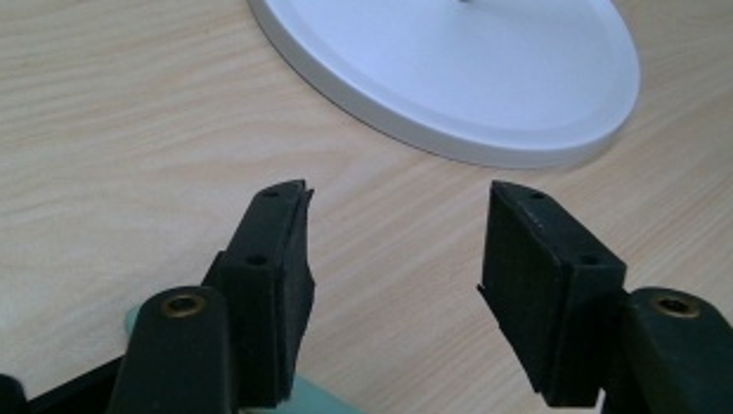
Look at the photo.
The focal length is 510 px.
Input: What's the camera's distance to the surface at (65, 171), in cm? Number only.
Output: 15.9
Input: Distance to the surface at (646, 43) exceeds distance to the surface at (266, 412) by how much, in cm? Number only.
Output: 18.5
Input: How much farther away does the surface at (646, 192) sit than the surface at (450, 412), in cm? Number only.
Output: 8.6
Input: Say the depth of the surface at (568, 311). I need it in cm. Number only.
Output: 7.9
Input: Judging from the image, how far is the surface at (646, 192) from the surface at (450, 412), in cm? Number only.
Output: 15.2
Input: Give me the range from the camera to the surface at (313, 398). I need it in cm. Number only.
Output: 13.6
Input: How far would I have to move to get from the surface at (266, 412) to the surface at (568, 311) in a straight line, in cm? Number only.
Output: 8.6
